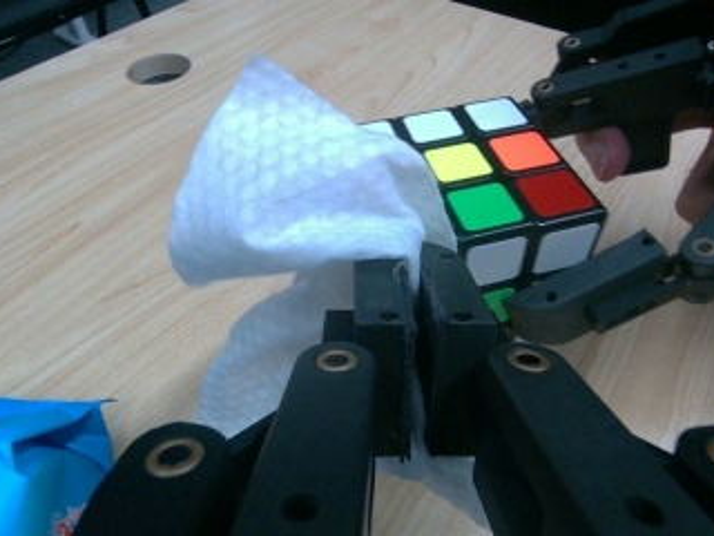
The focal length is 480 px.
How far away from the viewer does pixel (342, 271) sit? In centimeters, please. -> 10.2 centimeters
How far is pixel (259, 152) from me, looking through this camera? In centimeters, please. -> 10.1 centimeters
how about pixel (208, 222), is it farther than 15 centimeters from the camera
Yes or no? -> No
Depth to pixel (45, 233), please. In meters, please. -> 0.264 meters
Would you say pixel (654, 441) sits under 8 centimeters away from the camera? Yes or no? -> No
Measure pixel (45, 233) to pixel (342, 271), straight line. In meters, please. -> 0.235 meters
